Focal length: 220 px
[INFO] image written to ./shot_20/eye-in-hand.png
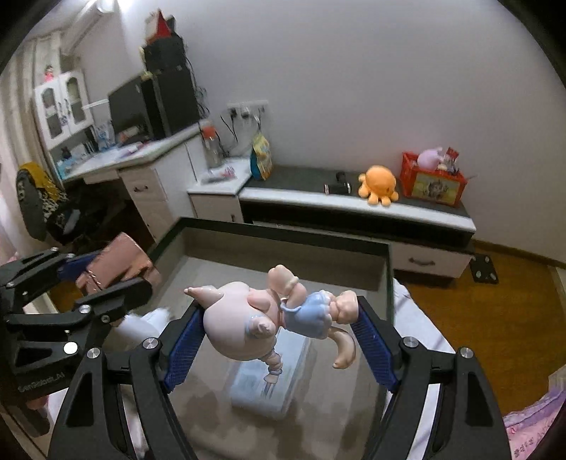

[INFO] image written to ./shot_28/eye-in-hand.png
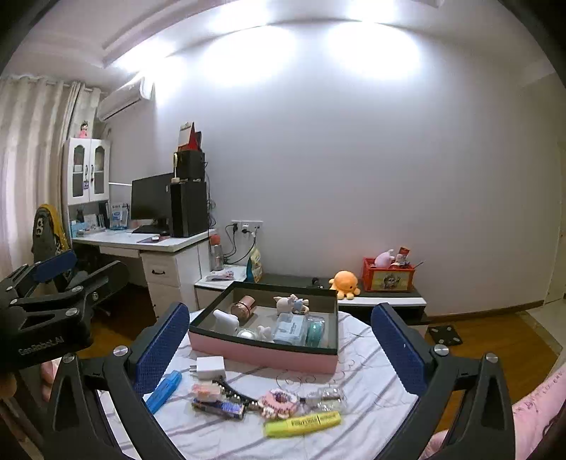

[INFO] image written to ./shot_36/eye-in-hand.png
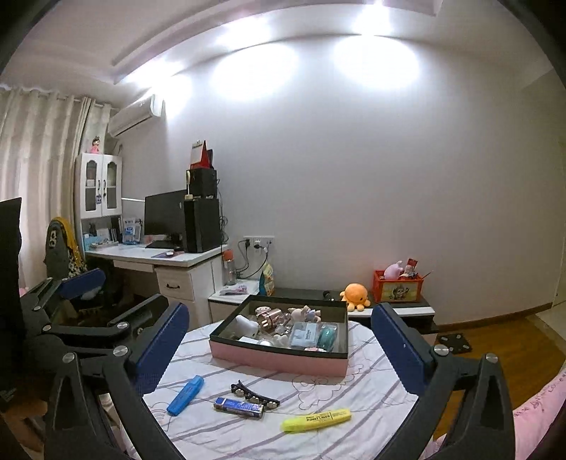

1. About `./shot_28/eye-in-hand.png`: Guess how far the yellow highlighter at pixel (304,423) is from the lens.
215 millimeters
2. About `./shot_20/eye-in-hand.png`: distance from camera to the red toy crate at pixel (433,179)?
790 millimeters
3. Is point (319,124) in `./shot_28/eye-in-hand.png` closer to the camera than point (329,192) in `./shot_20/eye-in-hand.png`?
no
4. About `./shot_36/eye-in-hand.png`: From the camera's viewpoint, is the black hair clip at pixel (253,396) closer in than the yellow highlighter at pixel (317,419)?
no
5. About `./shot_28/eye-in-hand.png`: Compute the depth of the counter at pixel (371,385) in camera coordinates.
276 millimeters
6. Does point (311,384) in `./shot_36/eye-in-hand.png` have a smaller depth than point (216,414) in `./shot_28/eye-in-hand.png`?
no
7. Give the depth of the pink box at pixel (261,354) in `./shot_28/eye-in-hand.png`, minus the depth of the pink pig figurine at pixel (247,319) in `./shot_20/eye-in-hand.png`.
254 millimeters
